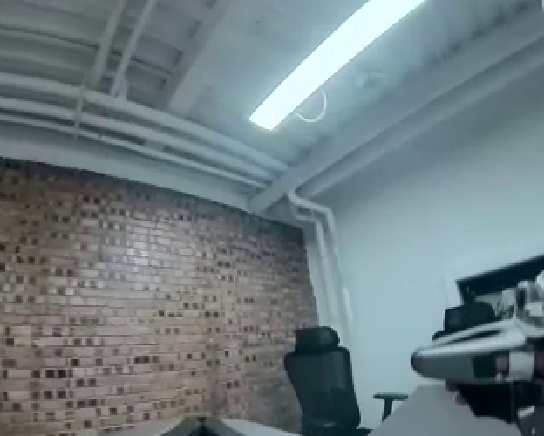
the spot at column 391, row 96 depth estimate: 2.00 metres
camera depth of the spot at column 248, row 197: 2.72 metres
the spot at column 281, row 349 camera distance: 2.17 metres
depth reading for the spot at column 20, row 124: 1.34 metres
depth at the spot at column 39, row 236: 1.17 metres
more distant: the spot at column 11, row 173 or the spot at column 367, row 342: the spot at column 367, row 342
